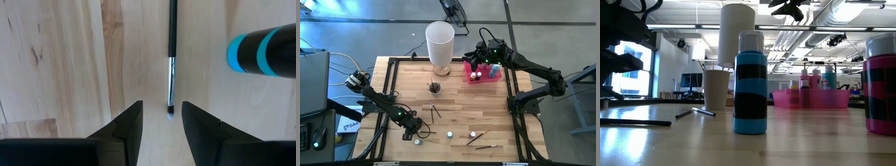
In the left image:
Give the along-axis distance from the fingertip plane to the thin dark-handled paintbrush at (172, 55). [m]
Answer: About 0.027 meters.
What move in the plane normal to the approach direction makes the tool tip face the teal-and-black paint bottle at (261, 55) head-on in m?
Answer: Right 0.065 meters / up 0.040 meters.
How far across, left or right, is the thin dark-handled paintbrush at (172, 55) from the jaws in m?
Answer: Right 0.009 meters.
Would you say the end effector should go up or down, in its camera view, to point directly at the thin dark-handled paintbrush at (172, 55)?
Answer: Up.
